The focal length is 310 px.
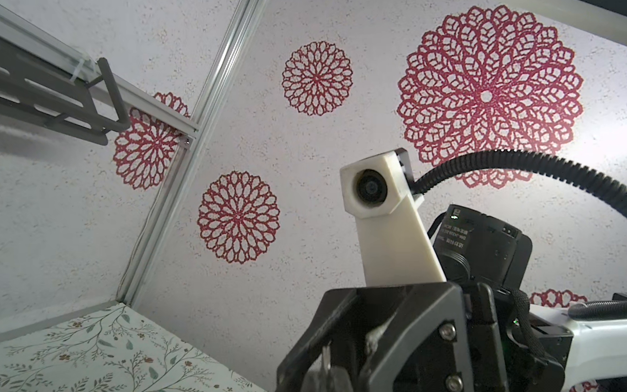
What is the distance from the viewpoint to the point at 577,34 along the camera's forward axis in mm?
657

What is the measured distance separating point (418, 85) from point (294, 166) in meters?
0.334

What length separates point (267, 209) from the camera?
749 mm

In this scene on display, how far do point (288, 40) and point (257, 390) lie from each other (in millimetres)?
740

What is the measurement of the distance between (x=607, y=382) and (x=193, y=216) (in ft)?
2.592

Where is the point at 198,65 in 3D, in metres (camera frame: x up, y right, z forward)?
(0.273, -0.257, 0.721)

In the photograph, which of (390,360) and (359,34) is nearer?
(390,360)

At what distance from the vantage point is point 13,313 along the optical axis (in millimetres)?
541

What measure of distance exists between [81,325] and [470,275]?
2.245 ft

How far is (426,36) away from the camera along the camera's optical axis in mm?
712

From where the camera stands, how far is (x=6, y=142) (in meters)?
0.445

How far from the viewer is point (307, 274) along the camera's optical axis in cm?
72.2

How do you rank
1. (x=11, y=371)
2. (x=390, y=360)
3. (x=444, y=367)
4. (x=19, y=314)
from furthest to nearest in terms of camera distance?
(x=19, y=314)
(x=11, y=371)
(x=444, y=367)
(x=390, y=360)

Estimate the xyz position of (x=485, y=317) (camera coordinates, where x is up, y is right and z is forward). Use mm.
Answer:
(-61, 92, 160)

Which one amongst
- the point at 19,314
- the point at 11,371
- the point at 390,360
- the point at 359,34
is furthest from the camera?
the point at 359,34

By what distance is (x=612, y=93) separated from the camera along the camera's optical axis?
25.11 inches

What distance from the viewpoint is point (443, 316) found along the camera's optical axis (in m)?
0.142

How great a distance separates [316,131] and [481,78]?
1.262 ft

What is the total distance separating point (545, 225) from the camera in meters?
0.643

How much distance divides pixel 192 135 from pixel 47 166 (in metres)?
0.300

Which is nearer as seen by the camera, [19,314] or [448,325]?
[448,325]

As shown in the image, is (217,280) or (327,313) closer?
(327,313)

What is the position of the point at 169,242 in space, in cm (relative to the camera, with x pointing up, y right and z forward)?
(-10.8, -35.6, 78.4)
